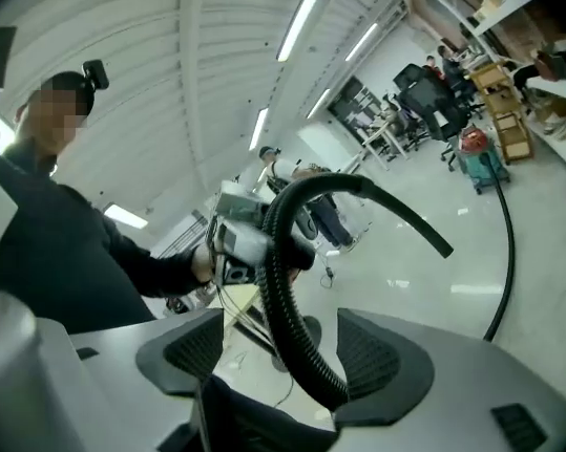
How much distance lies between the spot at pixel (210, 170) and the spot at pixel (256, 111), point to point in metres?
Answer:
Approximately 1.78 m
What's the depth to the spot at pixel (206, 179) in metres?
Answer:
Approximately 3.85 m
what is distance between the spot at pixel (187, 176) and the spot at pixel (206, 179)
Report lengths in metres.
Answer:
Approximately 0.77 m
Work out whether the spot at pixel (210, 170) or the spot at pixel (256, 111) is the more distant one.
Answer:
The spot at pixel (210, 170)
